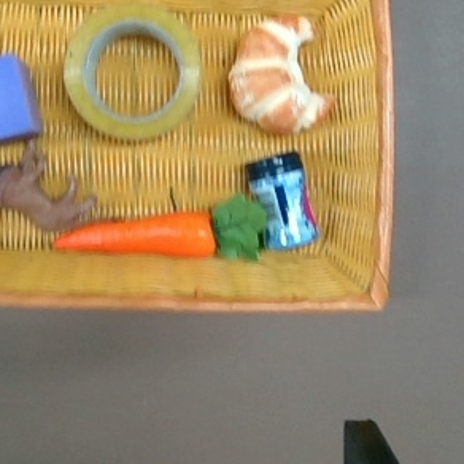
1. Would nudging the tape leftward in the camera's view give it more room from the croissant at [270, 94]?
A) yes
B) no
A
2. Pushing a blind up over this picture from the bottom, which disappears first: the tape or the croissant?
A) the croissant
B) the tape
A
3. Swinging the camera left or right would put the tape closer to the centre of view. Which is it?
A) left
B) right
A
